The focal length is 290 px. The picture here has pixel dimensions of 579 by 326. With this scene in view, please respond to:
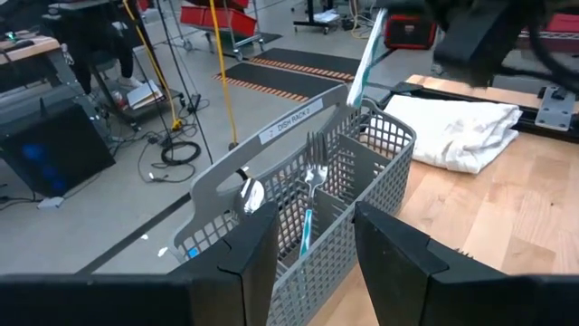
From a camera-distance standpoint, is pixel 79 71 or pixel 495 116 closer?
pixel 495 116

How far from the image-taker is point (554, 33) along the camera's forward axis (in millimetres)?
2315

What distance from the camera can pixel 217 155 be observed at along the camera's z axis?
2039 mm

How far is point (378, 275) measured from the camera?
0.084 metres

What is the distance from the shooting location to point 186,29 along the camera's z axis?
164.00 inches

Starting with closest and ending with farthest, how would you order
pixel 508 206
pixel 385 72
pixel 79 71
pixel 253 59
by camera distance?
pixel 508 206
pixel 79 71
pixel 385 72
pixel 253 59

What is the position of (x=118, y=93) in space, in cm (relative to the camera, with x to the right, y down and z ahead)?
(-151.6, -63.4, 255.1)

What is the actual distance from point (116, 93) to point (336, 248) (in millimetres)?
2813

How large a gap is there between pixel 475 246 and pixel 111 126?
2846 mm

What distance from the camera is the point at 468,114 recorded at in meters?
0.609

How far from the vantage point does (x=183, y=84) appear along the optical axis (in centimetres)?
282.5

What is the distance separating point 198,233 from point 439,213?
35.6 centimetres

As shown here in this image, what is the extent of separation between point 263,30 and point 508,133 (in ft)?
13.250

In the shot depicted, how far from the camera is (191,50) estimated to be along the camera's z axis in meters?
3.907

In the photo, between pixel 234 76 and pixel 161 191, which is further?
pixel 234 76

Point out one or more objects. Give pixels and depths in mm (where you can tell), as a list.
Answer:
- spoon [249, 194]: 299 mm
- striped handle [367, 58]
- fork [311, 167]: 354 mm

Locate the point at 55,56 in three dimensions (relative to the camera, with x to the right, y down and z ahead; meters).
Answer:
(-1.531, -0.709, 1.879)

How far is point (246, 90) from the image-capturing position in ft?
9.192
